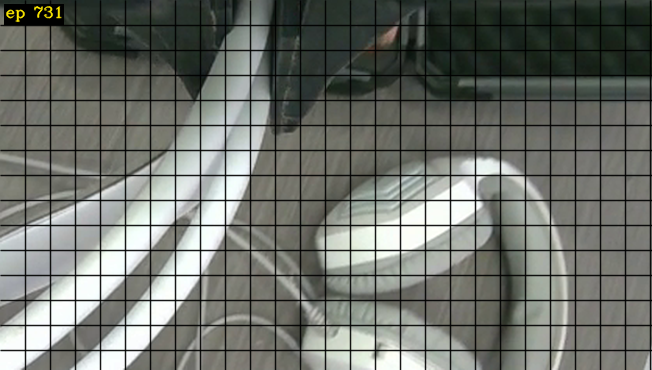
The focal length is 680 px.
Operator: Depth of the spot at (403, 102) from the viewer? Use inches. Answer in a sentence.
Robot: It's roughly 19.4 inches from the lens.
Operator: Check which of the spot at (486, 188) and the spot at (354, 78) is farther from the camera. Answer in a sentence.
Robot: It would be the spot at (486, 188).
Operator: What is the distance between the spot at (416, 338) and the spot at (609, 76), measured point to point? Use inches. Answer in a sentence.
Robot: It's about 7.6 inches.
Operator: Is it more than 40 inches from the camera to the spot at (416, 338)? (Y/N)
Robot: N.
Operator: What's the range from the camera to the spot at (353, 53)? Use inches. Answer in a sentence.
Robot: The camera is 3.9 inches from the spot at (353, 53).
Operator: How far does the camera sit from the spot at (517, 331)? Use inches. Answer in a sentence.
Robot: The camera is 19.7 inches from the spot at (517, 331).
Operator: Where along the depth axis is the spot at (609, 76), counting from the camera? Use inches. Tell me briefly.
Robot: 16.6 inches.
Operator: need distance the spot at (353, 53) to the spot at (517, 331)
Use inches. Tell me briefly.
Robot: About 17.3 inches apart.
